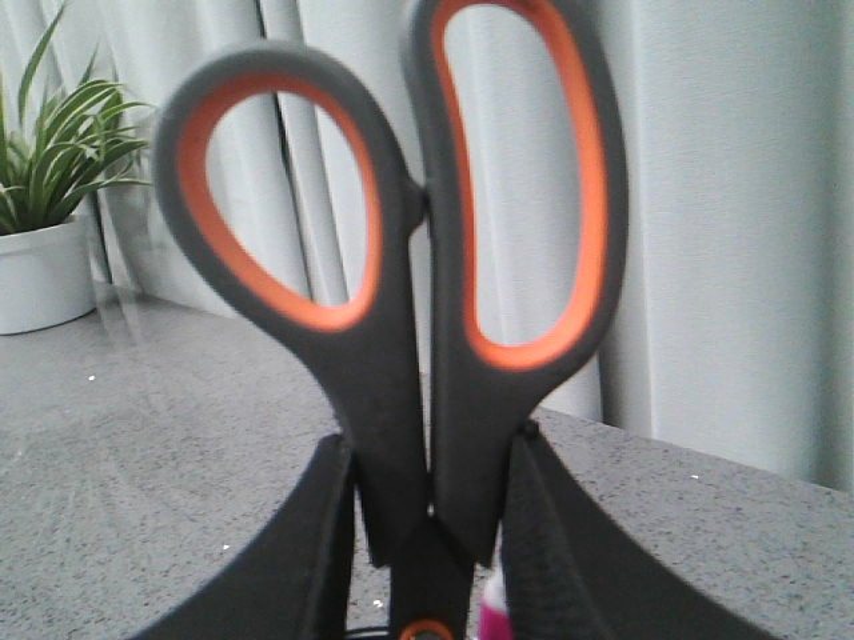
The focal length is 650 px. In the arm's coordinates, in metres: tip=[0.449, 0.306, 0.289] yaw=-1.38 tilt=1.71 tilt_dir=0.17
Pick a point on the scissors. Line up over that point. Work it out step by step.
Scissors: at (441, 267)
Spot straight below the gripper: (451, 589)
Error right in the image ≈ 0.006 m
Error up in the image ≈ -0.009 m (measured parallel to the ground, though from here the point appears above the landing spot)
Image right, in the arm's axes = (cos(yaw), sin(yaw)) = (cos(-1.38), sin(-1.38)) = (0.190, -0.982)
Image up, in the arm's axes = (-sin(yaw), cos(yaw)) = (0.982, 0.190)
Move = error right * image right + error up * image up = 0.006 * (0.190, -0.982) + (-0.009) * (0.982, 0.190) = (-0.008, -0.008) m
Target = tip + move = (0.449, 0.306) + (-0.008, -0.008) = (0.441, 0.298) m
Length of the move = sqrt((-0.008)^2 + (-0.008)^2) = 0.011 m
Lined up already (within 0.02 m)? 0.011 < 0.02, so yes
